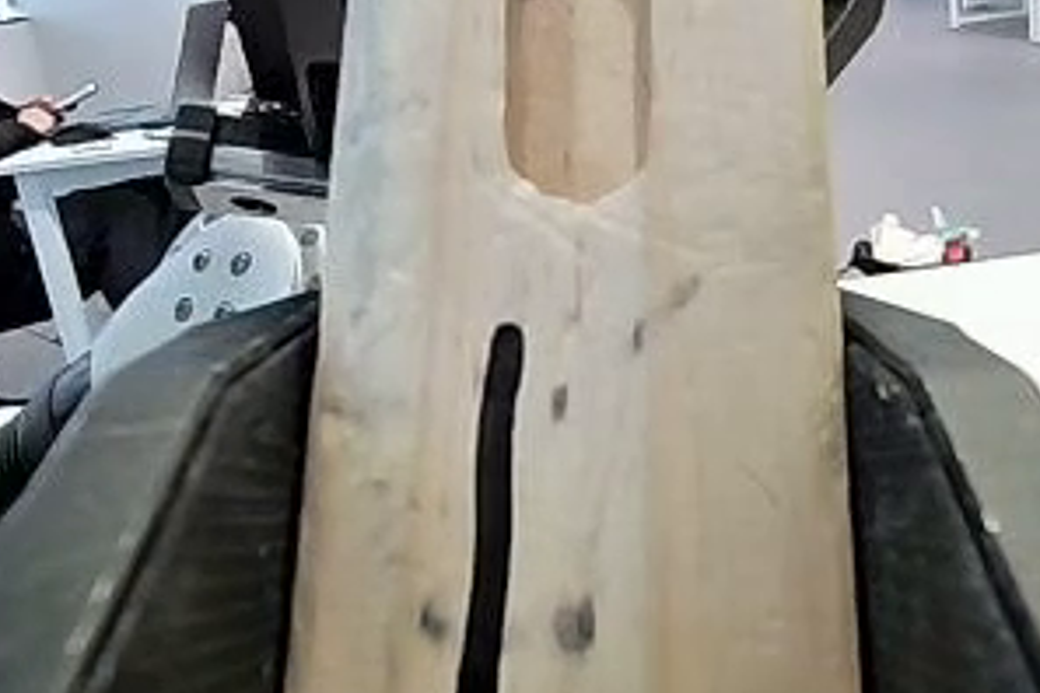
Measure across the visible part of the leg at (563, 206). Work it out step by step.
True size ≈ 4.0 cm
Edges: (330, 206), (831, 206)
Size in the image = 831 - 330 = 501 px
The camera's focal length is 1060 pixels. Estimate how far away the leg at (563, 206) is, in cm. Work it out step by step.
Depth = focal length · true size / size in the image = 1060 · 4.0 / 501 = 8.5 cm
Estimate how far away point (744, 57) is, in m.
0.087
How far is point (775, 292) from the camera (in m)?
0.080
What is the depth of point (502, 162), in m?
0.086
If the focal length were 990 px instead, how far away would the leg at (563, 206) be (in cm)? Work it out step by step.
Depth = focal length · true size / size in the image = 990 · 4.0 / 501 = 7.9 cm
